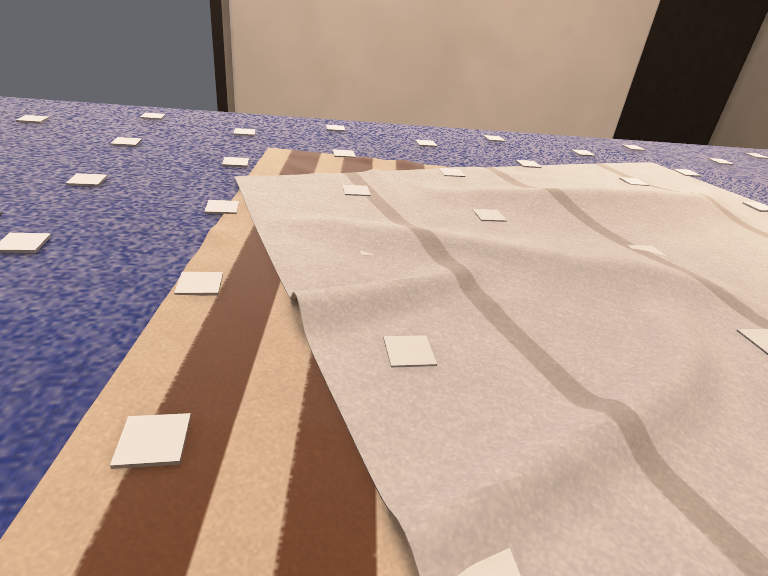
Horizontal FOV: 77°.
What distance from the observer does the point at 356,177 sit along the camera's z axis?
1.586 feet

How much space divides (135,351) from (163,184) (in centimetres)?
23.6

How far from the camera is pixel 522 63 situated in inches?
64.49

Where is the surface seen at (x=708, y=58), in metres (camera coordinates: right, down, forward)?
(1.943, -1.374, 2.868)

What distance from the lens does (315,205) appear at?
0.41 meters

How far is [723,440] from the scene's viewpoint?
0.725 feet

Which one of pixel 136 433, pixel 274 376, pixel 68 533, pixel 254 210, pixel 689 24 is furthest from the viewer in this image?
pixel 689 24

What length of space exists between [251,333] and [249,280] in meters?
0.06

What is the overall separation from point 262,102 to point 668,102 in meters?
2.64

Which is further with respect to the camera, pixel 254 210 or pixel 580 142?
pixel 580 142

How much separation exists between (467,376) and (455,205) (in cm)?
23.7

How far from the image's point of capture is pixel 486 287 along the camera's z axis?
0.32 metres

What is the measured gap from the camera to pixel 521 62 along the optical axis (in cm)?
163.6

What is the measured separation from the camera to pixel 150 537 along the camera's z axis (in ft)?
0.52

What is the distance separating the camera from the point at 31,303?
258mm

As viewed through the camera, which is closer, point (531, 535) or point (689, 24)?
point (531, 535)

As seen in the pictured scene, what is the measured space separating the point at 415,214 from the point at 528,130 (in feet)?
5.03

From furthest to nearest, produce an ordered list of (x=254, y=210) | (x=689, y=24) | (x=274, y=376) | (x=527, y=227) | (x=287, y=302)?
(x=689, y=24) > (x=527, y=227) > (x=254, y=210) > (x=287, y=302) > (x=274, y=376)

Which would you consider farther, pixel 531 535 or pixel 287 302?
pixel 287 302

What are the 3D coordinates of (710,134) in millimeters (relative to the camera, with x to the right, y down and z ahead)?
(2141, -1006, 3140)

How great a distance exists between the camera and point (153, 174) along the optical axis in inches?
17.26

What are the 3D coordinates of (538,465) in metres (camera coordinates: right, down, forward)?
(0.060, 0.069, 0.185)

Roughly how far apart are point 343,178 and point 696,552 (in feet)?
1.30
